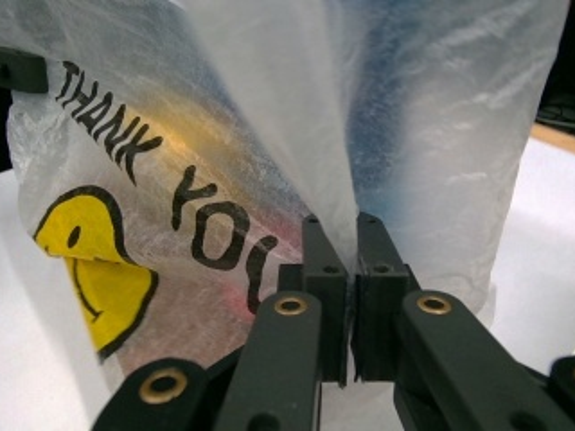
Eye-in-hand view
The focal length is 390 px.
(1) When you look at this photo, can you tell me which of the two, the point at [516, 24] or the point at [277, 345], is positioned farther away from the camera that took it?
Solution: The point at [516, 24].
(2) When you look at this photo, can you tell me which of the two, the point at [554, 223] or the point at [574, 148], is positioned farther away from the camera that took it?
Solution: The point at [574, 148].
(3) When you look at this photo, can you tell me which of the two, the point at [468, 316] or the point at [8, 345], is positioned farther away from the camera that took it?
Solution: The point at [8, 345].
